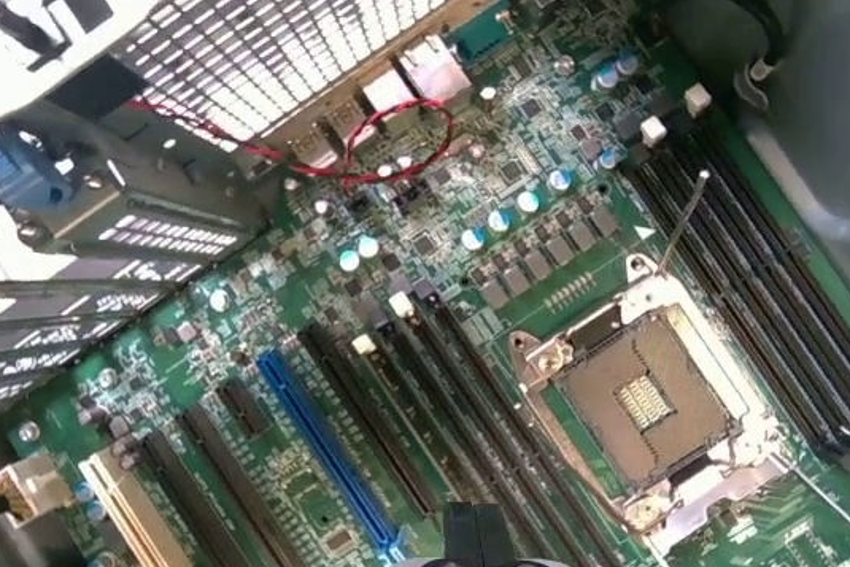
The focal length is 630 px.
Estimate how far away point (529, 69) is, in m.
0.252
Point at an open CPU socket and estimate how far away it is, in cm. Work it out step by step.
Pixel: (647, 405)
Edge pixels: (587, 315), (715, 509)
Apparent span = √((715 - 587)² + (509 - 315)²) = 232 px
Actual span ≈ 8.7 cm
Distance from the camera = focal length × actual span / apparent span = 630 × 8.7 / 232 = 23.6 cm
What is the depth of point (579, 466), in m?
0.251
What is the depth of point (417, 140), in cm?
25.6
